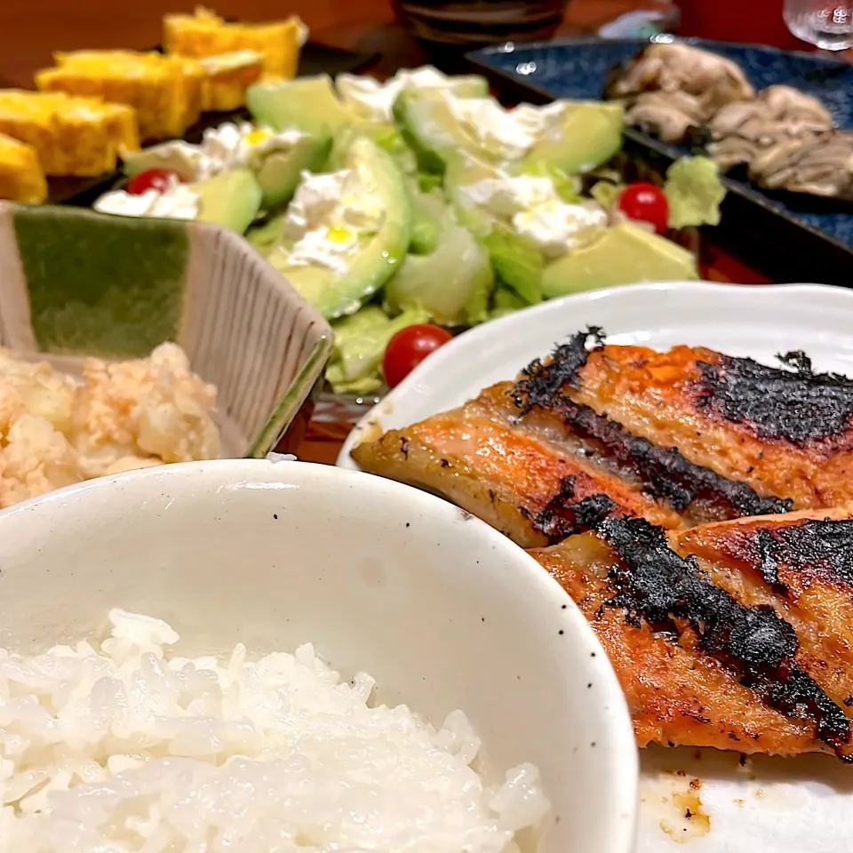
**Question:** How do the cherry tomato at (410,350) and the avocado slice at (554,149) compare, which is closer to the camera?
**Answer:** cherry tomato

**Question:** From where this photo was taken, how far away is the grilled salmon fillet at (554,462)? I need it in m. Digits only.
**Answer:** 0.344

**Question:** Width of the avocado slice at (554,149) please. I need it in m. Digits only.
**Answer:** 0.033

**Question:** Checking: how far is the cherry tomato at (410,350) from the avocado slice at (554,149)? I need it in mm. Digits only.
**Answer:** 151

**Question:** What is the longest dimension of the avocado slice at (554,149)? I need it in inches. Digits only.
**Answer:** 3.6

